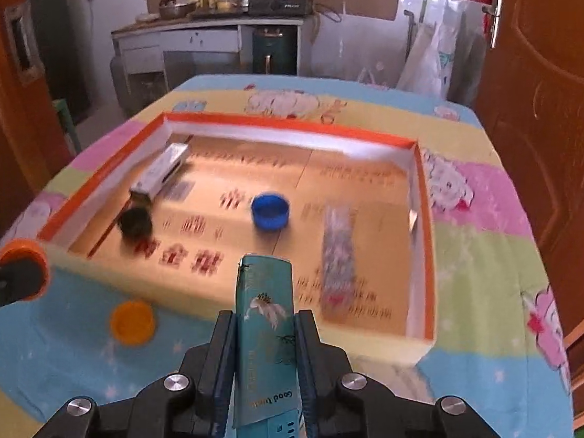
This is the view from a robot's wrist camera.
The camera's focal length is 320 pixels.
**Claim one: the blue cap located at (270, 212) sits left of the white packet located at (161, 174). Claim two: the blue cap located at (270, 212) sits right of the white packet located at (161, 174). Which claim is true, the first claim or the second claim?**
the second claim

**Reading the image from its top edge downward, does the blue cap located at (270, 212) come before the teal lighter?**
yes

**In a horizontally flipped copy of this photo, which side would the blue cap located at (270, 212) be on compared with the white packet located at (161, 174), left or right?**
left

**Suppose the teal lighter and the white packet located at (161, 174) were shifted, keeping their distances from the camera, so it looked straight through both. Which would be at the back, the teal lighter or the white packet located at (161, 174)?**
the white packet

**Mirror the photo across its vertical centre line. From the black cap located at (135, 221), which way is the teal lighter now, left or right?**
left

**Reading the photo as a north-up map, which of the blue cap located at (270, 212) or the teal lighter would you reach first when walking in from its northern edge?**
the blue cap

